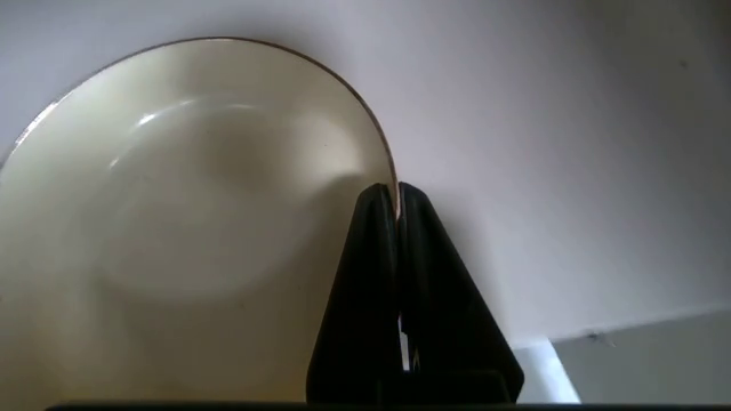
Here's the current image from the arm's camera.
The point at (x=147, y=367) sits 14.4 cm from the camera.
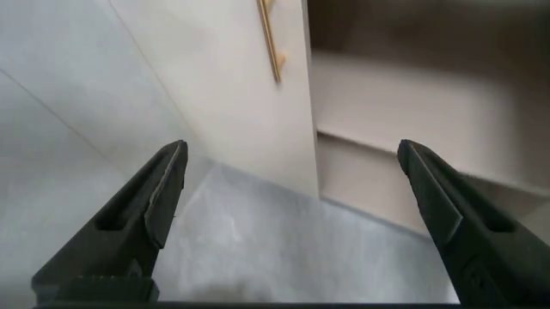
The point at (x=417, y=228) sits 68.7 cm from the camera.
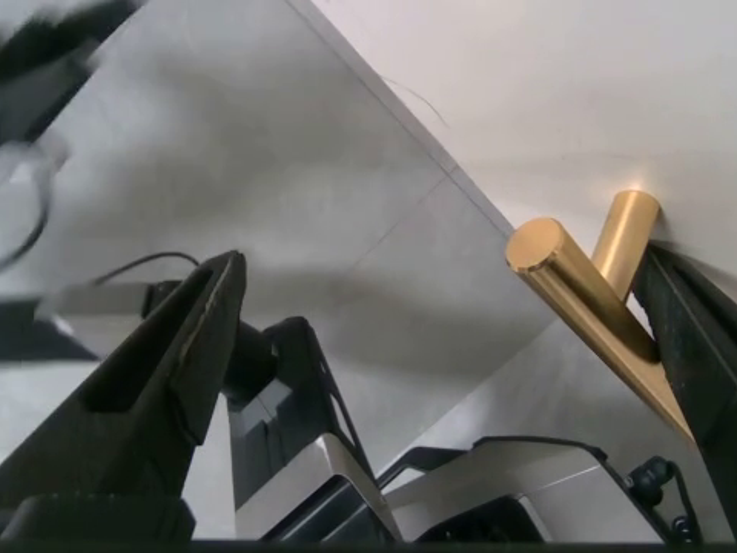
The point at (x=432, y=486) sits 79.5 cm from the camera.
